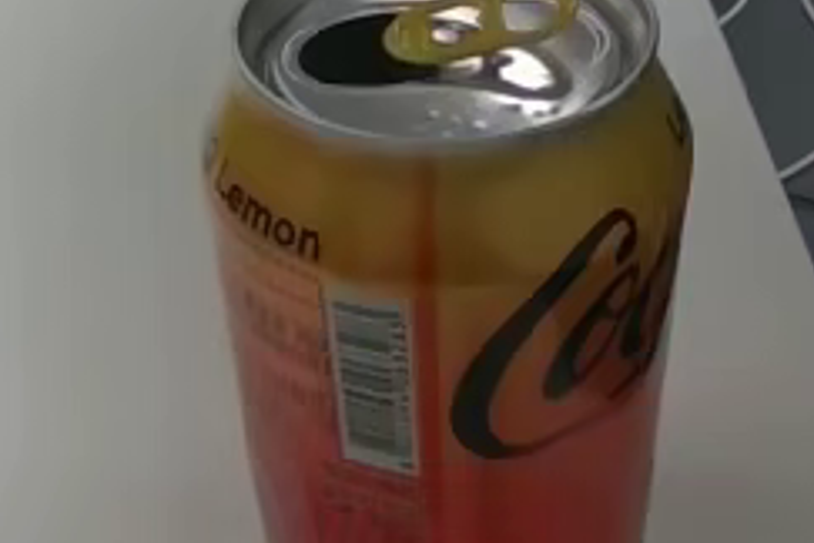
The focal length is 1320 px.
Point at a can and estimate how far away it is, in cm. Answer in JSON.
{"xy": [447, 232], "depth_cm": 15.3}
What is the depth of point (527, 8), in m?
0.173
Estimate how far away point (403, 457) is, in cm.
17.5
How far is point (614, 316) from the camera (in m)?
0.168
